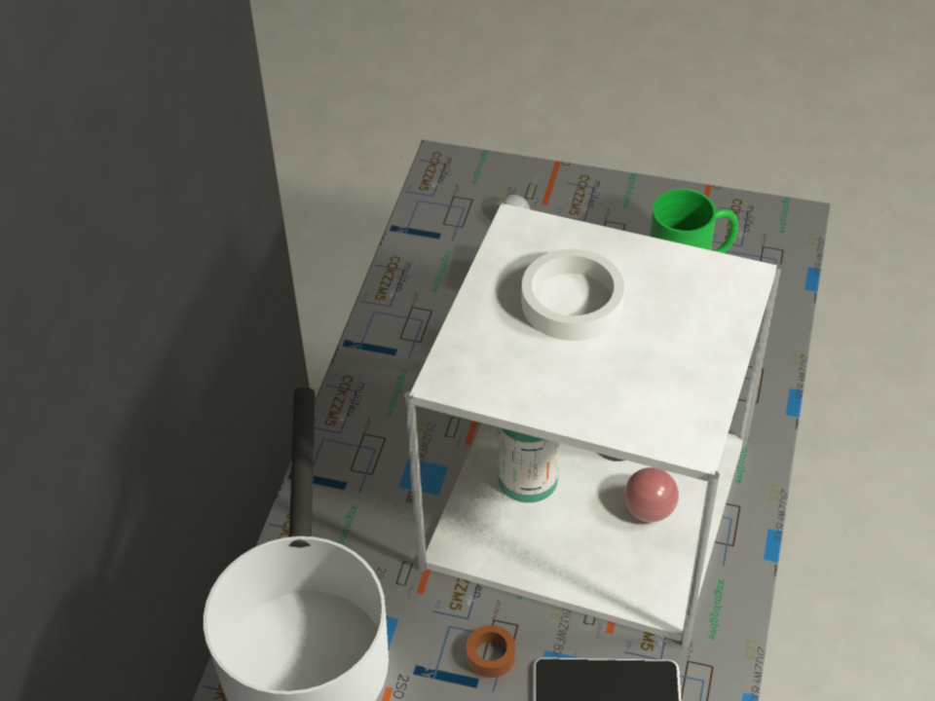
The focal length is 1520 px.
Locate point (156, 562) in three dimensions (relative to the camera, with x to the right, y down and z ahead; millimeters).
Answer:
(-397, 270, 1943)

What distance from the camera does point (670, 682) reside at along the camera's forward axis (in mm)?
1468

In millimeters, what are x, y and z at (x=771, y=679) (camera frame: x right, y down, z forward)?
(463, 500, 2320)

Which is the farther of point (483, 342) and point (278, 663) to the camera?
point (278, 663)

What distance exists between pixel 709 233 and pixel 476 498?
0.414 meters

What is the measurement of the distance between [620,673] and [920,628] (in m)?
1.062

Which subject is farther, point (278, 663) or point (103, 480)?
point (103, 480)

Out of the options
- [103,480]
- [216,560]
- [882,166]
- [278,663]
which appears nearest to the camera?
[278,663]

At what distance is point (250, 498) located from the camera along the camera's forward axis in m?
2.286

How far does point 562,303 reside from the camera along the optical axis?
1426mm

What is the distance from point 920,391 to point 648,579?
1306 millimetres

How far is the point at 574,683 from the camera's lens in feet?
4.819

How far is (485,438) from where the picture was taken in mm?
1661

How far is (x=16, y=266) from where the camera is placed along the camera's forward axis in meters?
1.438

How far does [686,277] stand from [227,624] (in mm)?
560

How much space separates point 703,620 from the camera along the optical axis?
152.1cm

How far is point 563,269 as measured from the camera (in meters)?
1.446
